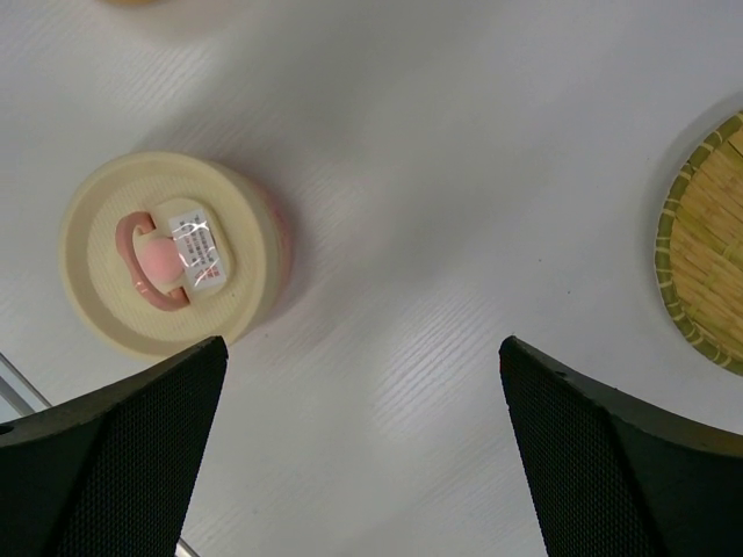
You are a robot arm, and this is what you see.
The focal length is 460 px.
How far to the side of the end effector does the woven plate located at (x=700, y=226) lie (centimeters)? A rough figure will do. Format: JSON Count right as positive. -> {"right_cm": 21}
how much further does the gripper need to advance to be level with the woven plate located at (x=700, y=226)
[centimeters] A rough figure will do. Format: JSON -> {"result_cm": 12}
